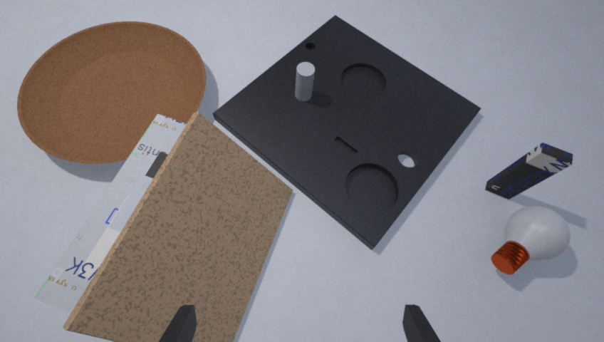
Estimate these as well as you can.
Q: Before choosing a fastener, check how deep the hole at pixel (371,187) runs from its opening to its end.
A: About 0.3 in
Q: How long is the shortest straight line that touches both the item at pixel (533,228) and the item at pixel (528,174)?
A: About 0.5 in
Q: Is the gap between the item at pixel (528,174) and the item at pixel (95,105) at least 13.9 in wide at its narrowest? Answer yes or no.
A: No
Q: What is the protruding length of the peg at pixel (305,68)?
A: About 1.3 in
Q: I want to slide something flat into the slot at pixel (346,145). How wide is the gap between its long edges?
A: About 0.2 in
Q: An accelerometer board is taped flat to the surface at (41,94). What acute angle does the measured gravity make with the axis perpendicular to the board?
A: About 35°
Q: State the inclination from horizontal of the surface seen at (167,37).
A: About 41°
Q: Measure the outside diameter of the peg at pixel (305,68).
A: About 0.6 in
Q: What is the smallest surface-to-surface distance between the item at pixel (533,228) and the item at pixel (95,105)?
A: About 9.6 in
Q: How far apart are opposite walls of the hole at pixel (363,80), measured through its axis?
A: About 1.6 in
